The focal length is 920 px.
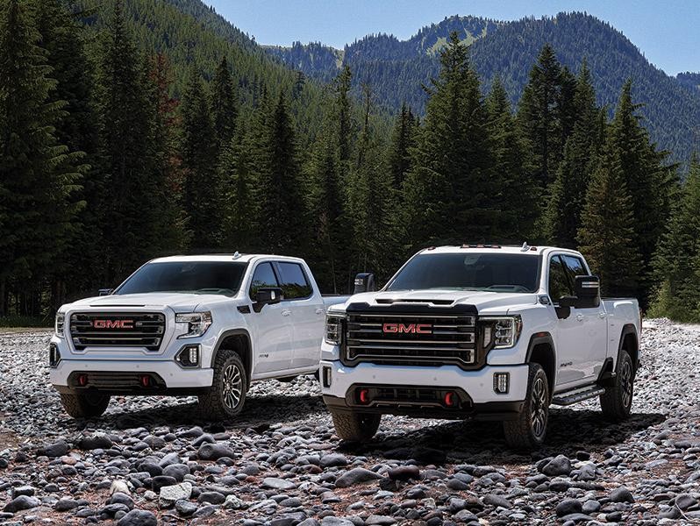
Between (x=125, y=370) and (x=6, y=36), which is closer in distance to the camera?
(x=125, y=370)

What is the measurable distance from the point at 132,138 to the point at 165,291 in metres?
41.9

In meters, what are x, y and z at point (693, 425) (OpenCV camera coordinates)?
(4.08, 1.94, 10.98)

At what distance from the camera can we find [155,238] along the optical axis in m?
51.5

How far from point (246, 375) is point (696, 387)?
25.1ft

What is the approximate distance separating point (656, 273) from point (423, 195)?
22.5 m

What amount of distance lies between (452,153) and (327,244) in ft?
68.3

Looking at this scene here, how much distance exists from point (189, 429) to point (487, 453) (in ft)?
11.7

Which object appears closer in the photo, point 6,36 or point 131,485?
point 131,485

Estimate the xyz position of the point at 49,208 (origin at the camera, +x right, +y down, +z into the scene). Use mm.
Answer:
(-12656, -2309, 38906)

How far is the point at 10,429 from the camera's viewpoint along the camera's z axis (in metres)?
11.0

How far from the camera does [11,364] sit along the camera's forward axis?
18703mm

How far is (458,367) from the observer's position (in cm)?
895

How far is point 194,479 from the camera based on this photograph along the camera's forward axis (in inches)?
327

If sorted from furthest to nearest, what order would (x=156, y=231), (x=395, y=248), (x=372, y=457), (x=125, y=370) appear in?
(x=395, y=248), (x=156, y=231), (x=125, y=370), (x=372, y=457)

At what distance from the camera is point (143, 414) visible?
1248 cm

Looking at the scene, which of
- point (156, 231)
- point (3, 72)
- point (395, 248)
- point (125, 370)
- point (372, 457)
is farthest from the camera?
point (395, 248)

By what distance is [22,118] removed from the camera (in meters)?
39.1

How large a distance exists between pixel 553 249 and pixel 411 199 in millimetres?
49586

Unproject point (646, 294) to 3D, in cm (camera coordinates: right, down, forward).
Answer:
(2546, 267, 7919)

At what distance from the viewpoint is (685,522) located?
256 inches

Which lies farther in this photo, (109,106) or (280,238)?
(280,238)

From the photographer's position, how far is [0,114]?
1516 inches
